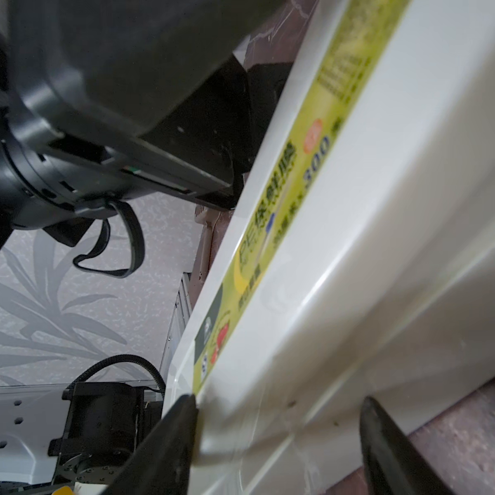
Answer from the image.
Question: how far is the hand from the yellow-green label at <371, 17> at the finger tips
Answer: 4 inches.

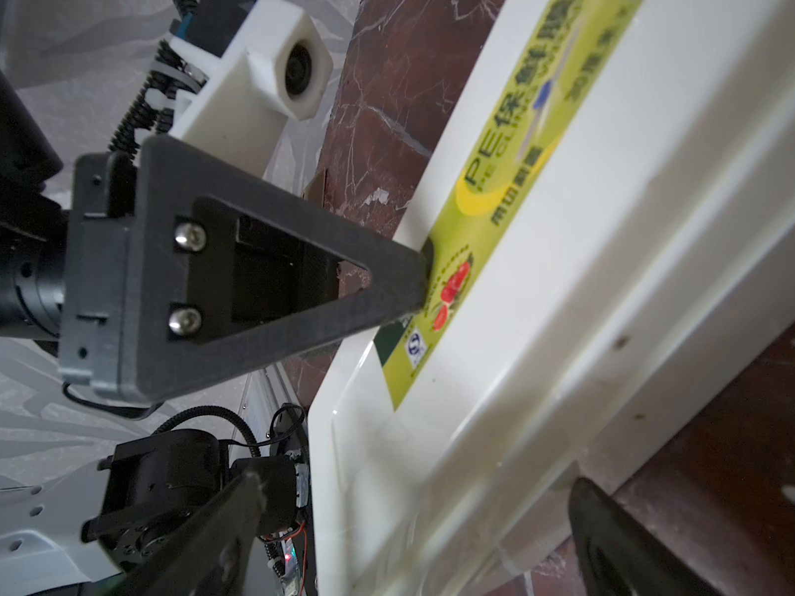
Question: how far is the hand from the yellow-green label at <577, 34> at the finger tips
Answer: 4 inches.

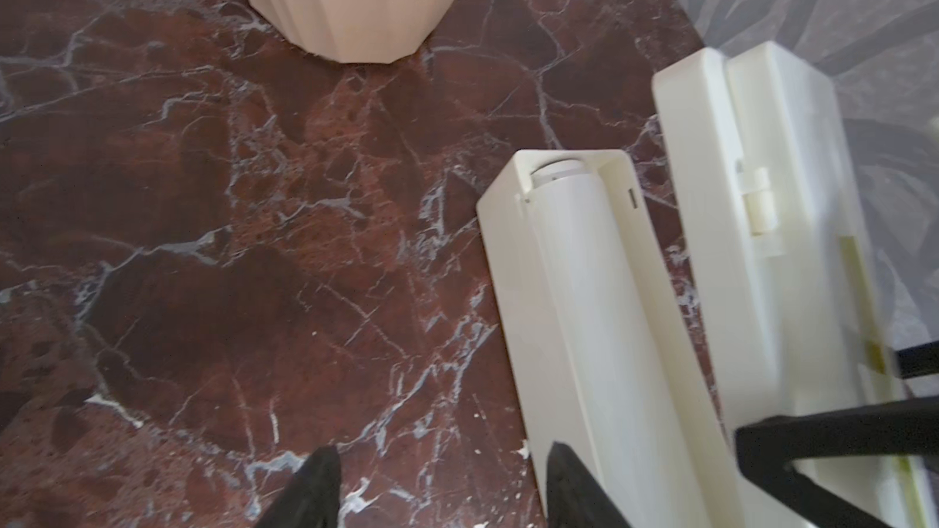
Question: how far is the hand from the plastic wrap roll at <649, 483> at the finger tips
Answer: 6 inches.

